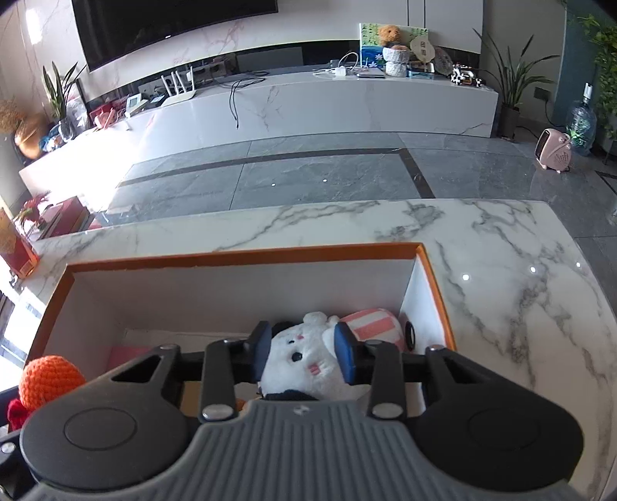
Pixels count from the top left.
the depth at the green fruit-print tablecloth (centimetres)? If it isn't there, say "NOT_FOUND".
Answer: NOT_FOUND
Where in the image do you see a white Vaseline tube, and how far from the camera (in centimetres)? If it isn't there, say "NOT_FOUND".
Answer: NOT_FOUND
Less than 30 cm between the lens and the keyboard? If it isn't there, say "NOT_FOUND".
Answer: NOT_FOUND
